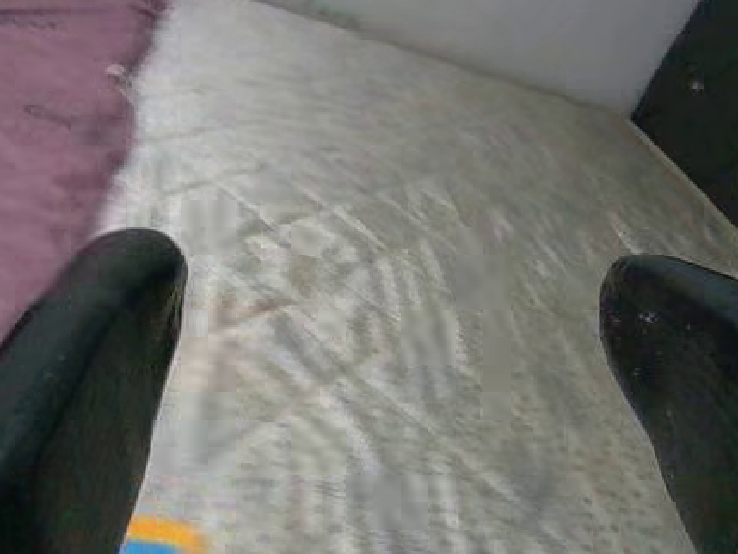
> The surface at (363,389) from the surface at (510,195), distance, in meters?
0.529 m
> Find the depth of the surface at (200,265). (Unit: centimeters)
65.4 cm
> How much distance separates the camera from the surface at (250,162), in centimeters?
83.5 cm
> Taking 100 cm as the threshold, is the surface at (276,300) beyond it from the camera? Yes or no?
no
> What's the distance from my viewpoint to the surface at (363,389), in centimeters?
61.0 cm
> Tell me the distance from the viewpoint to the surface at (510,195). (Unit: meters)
1.040 m
